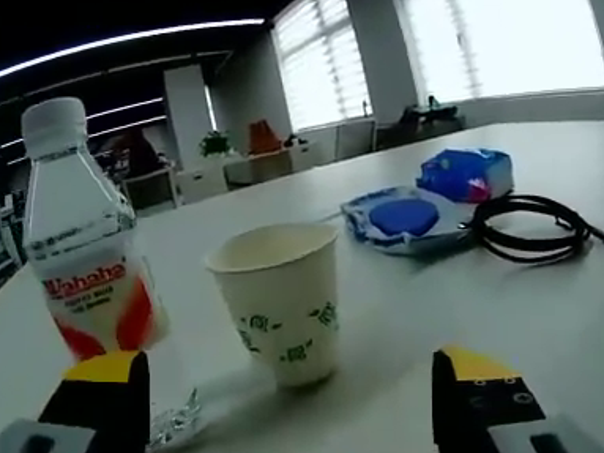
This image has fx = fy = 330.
Which one's nearer, the paper cup or the bottle? The bottle
Could you work out the distance between the paper cup @ 275,270 and the bottle @ 78,218? Roughly is fine. 0.09 metres
Would the paper cup make it through a 0.1 metres-wide passage? Yes
